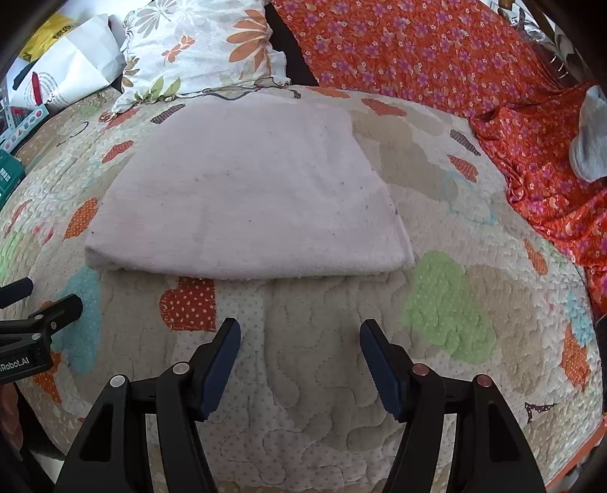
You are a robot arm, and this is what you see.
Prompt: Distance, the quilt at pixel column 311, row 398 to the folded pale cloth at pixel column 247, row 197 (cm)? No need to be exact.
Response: ~12 cm

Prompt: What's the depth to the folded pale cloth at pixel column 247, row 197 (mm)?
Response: It's about 142 mm away.

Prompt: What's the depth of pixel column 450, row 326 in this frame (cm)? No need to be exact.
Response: Roughly 13 cm.

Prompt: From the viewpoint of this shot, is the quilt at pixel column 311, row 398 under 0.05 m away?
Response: no

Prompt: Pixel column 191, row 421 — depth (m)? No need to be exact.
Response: Its depth is about 0.05 m.

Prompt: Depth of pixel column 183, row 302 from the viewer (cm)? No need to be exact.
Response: Estimated at 13 cm.

